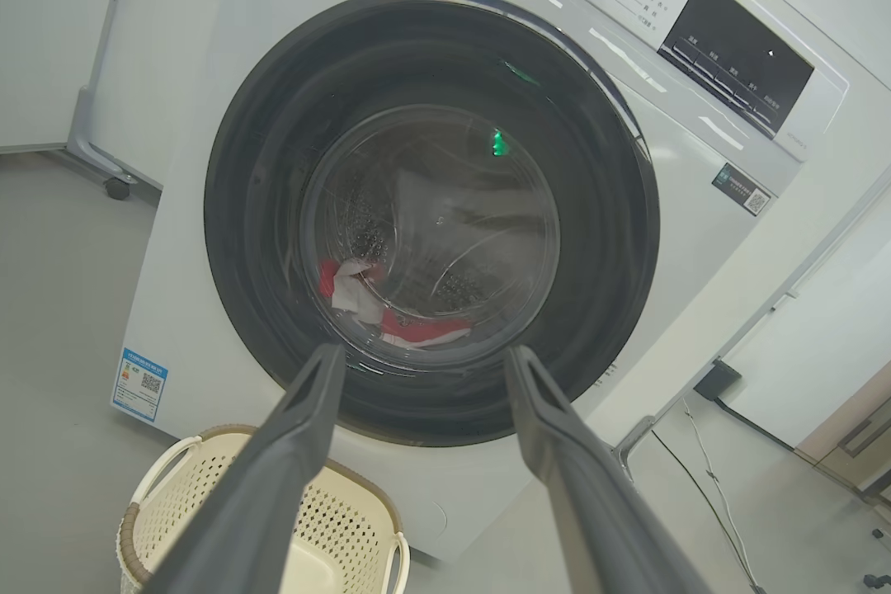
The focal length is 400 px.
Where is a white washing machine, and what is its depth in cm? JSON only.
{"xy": [476, 178], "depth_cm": 44.6}
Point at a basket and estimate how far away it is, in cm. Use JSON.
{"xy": [348, 537], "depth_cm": 55.4}
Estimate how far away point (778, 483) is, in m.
2.12
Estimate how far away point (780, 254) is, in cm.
93.1
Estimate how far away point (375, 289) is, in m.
0.56
